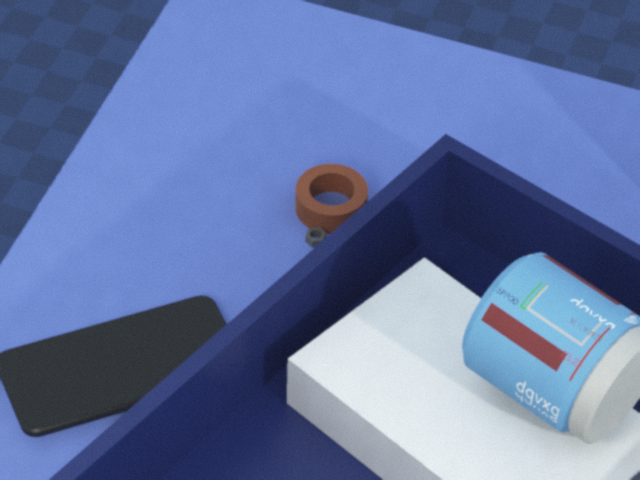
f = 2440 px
| viewer distance to the jar at (556, 347) | 147 cm |
| the nut at (314, 233) → the jar at (556, 347) length | 28 cm |
| range to pixel (156, 182) | 174 cm |
| camera-to-nut at (314, 233) distance | 170 cm |
